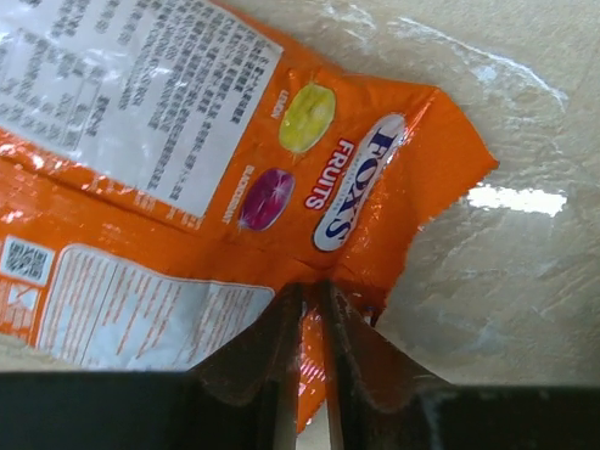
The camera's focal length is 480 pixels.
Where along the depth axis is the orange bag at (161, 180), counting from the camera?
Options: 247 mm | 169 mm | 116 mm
116 mm
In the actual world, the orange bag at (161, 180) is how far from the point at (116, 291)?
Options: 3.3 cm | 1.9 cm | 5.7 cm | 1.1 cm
3.3 cm
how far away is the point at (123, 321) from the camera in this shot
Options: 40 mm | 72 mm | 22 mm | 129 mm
129 mm
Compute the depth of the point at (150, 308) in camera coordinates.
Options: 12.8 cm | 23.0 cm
12.8 cm
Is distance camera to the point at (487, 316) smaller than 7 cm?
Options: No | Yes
No
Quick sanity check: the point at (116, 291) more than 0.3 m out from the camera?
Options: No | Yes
No
